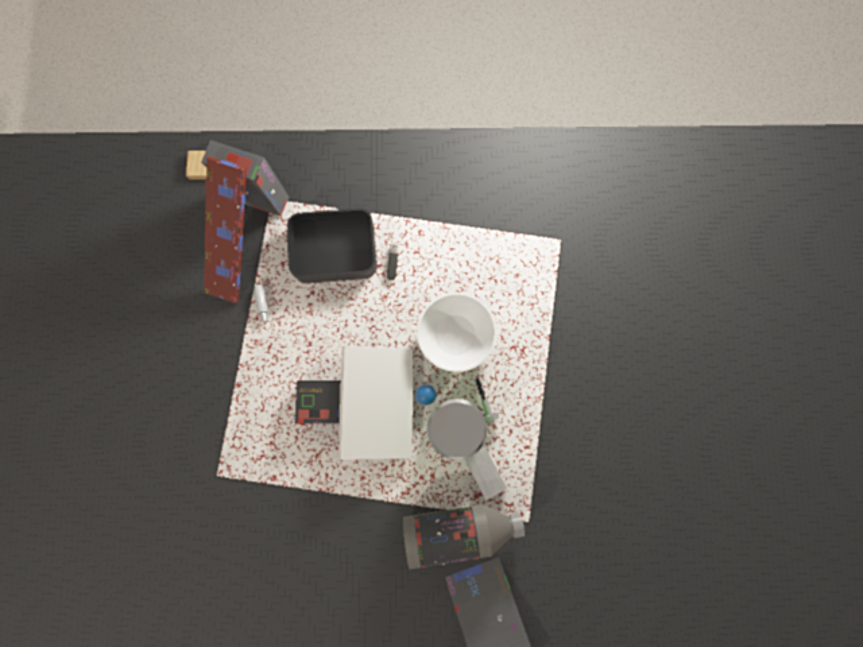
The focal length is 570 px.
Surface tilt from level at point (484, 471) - 0°
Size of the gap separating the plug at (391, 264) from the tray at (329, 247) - 16 millimetres
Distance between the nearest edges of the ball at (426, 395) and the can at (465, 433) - 8 millimetres
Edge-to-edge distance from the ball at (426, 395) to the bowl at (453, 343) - 32 millimetres
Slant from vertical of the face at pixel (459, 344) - 89°
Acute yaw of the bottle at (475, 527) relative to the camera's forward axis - 79°
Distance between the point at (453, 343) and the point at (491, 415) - 117 millimetres
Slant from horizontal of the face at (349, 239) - 0°
